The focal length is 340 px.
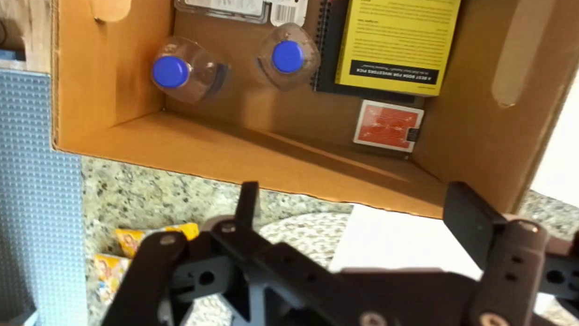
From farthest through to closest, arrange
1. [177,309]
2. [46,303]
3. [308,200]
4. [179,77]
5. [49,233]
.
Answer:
[46,303]
[49,233]
[308,200]
[179,77]
[177,309]

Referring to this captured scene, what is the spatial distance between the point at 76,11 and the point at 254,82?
264 millimetres

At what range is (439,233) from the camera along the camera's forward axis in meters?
0.453

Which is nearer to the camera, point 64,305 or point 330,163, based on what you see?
point 330,163

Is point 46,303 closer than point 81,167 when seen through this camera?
No

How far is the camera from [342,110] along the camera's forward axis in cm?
51.9

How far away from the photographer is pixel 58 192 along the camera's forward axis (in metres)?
1.484

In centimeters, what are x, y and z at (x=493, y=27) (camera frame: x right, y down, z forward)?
(21.9, -14.5, 36.7)

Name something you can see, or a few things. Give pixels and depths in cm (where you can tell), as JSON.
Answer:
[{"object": "clear plastic package", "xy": [222, 5]}, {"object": "yellow book", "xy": [400, 36], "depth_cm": 45.7}, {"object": "bottle", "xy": [197, 73], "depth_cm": 36.0}, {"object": "red card pack", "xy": [388, 126], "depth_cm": 51.3}]

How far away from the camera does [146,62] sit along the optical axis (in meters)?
0.420

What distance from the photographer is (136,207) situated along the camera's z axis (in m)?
0.453

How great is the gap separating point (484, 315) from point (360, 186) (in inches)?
10.65

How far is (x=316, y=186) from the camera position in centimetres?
31.0

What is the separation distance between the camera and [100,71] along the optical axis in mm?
320

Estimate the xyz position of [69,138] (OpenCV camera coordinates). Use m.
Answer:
(-0.185, -0.020, 0.289)

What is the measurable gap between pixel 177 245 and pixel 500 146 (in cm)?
32.6

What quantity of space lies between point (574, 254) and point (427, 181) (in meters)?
0.314

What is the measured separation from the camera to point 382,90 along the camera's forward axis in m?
0.498
